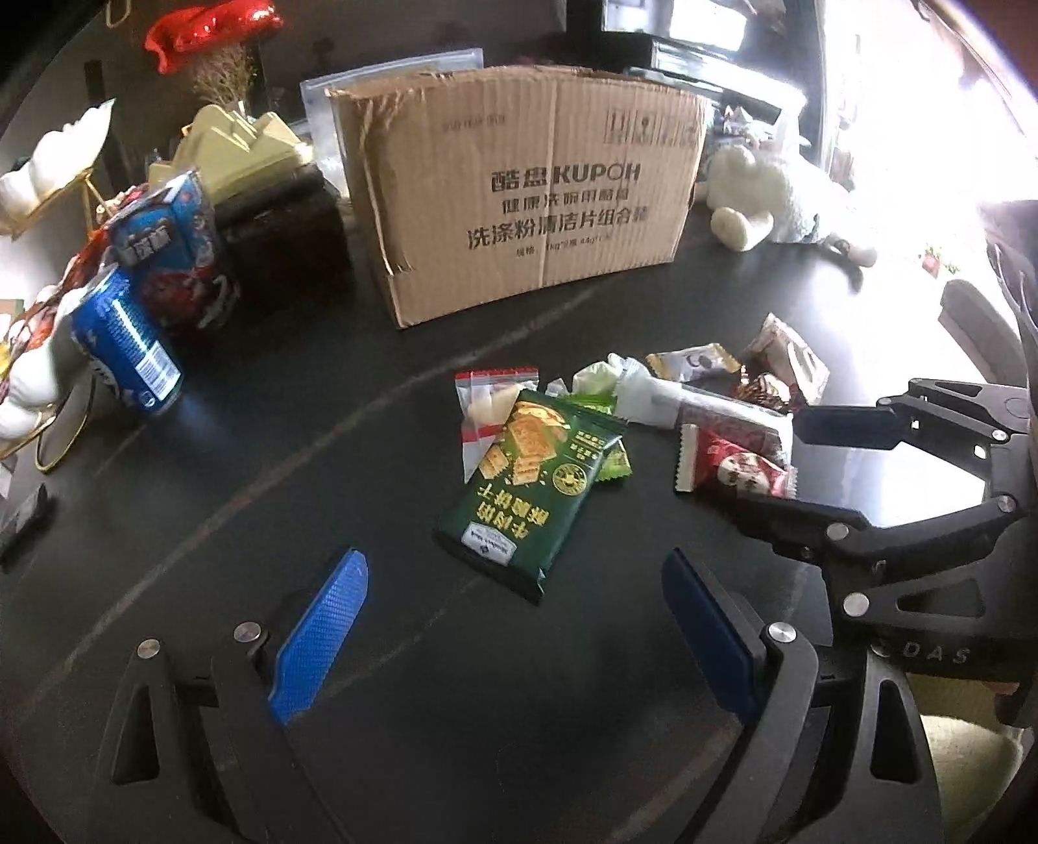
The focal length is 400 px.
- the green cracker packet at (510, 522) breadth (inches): 1.8
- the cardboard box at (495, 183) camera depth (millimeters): 184
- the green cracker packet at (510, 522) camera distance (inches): 6.2
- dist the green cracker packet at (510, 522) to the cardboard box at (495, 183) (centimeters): 17.5
